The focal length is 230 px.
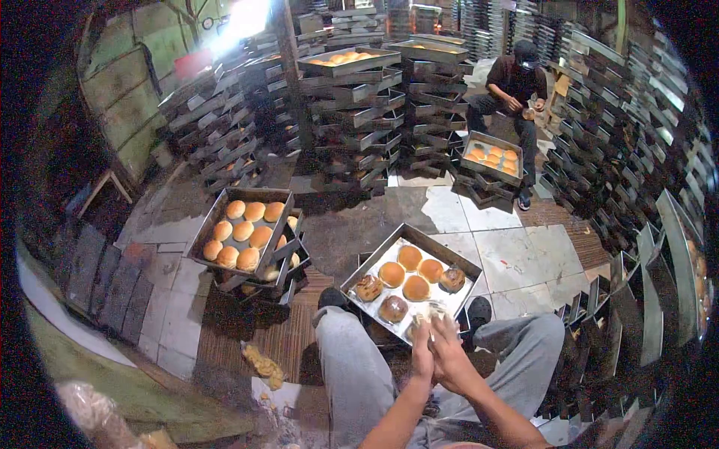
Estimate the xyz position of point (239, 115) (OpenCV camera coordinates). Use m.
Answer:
(-0.807, -0.690, 1.158)

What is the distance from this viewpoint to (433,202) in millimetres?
1401

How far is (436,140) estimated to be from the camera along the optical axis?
1358 millimetres

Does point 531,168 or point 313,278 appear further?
point 531,168

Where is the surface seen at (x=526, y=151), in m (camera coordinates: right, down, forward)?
(1.061, -0.500, 1.231)

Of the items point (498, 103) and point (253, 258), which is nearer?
point (253, 258)

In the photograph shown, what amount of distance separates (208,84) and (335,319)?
4.255ft

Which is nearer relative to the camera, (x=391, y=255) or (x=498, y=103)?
(x=391, y=255)

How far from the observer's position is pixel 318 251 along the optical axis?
125.4cm

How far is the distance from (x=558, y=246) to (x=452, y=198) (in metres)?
0.794

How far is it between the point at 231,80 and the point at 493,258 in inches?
74.53

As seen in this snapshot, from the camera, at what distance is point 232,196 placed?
3.160ft

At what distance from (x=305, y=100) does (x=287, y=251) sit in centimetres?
92.4

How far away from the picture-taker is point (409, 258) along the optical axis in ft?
3.132

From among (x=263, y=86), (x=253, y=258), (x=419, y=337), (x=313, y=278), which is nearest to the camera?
(x=419, y=337)

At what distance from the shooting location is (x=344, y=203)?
1.397 m

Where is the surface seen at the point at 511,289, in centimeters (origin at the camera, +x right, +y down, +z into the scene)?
(74.1, 32.7, 99.9)

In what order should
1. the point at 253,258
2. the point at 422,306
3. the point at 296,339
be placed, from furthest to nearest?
the point at 296,339
the point at 253,258
the point at 422,306

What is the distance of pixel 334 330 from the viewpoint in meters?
0.469

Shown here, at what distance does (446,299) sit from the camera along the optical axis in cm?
82.1

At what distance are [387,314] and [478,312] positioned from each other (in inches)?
17.05

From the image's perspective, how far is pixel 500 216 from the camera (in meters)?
1.278

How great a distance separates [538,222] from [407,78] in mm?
1197
